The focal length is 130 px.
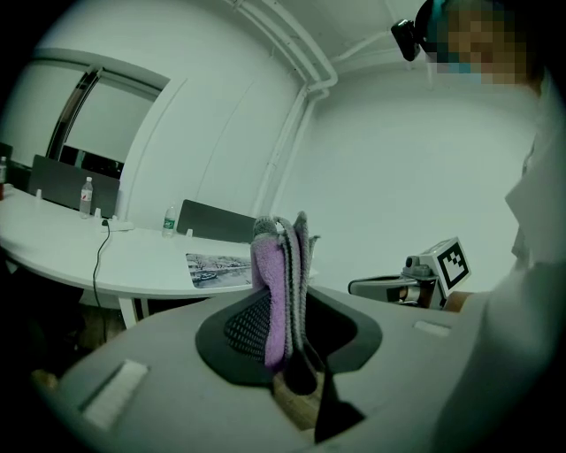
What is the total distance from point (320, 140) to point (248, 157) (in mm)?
868

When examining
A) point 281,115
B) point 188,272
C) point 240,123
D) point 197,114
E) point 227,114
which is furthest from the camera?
point 281,115

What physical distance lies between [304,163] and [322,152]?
23.4cm

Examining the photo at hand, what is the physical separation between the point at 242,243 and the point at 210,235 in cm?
30.0

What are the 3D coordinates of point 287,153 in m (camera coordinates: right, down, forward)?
(0.039, -0.766, 1.362)

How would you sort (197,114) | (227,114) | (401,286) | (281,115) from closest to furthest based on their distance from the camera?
(401,286) < (197,114) < (227,114) < (281,115)

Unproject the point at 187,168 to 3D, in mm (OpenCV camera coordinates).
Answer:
(-698, -398, 805)

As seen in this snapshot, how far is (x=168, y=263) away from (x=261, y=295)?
0.625m

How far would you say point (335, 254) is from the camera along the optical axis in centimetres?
111.8

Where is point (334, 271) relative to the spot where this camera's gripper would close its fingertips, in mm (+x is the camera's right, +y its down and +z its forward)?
(435, 368, 986)

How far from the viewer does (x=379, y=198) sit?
969 millimetres

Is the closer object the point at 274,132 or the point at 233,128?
the point at 233,128

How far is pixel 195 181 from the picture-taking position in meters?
0.872

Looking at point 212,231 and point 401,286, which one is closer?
point 401,286

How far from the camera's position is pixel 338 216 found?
1.161 metres

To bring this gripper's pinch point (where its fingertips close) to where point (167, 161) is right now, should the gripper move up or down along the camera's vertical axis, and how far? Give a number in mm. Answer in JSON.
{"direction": "up", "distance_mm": 477}

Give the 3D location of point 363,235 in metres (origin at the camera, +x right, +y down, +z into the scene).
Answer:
(0.658, 0.103, 1.008)

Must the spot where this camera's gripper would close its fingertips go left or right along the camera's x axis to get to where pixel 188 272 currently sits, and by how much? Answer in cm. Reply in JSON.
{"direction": "left", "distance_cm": 41.2}

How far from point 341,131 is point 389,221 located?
1.077 meters

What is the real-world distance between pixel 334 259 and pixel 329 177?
0.796 m

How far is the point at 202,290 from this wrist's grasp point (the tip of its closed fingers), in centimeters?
48.4

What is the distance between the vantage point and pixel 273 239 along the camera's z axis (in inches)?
4.15

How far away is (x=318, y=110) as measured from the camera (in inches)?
57.57

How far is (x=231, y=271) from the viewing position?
0.637 m

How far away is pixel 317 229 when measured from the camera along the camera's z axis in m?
1.265

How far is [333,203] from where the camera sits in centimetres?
120.2

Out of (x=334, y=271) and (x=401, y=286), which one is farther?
(x=334, y=271)
